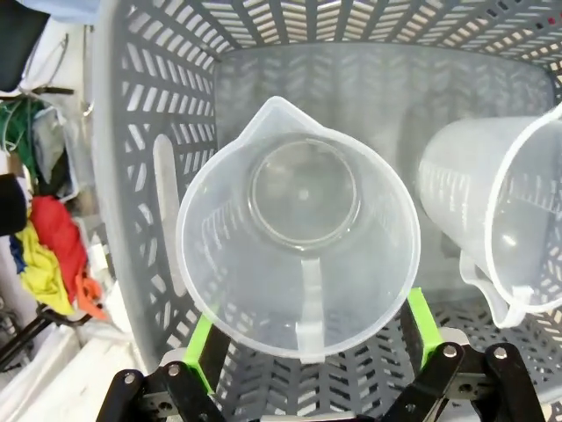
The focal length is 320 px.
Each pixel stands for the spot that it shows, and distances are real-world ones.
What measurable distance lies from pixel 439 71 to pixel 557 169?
10.7 centimetres

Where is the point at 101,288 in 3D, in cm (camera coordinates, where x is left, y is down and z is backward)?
(76.0, 30.0, -115.5)

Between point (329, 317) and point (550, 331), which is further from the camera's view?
point (550, 331)

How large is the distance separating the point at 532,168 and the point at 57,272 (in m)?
1.389

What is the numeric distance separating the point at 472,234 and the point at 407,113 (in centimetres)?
11.3

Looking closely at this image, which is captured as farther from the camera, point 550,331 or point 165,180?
point 550,331

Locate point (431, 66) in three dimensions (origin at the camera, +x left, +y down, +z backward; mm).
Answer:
(-105, -107, -194)

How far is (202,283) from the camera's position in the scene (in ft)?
0.431

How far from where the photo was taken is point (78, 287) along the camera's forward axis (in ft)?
3.474

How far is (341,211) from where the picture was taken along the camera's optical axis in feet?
0.736

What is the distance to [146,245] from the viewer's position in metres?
0.131

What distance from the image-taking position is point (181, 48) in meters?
0.149

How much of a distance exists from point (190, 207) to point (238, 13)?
0.102 metres

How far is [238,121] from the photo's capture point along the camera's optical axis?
0.214 m

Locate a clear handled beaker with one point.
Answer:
[299,229]

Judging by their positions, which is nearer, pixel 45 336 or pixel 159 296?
pixel 159 296

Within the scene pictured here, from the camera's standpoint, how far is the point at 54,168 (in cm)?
101.7

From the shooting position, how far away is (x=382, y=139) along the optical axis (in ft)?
0.694
